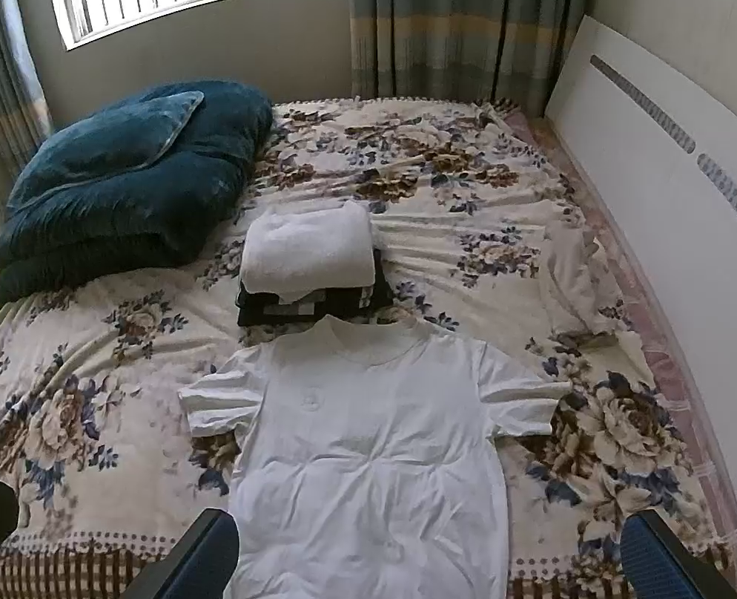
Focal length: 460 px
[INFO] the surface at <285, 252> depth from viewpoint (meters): 0.785
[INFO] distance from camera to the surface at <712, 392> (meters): 0.650
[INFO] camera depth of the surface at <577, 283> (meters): 0.840
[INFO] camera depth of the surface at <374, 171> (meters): 1.151
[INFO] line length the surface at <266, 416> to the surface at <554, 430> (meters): 0.469
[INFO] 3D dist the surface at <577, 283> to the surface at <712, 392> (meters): 0.343
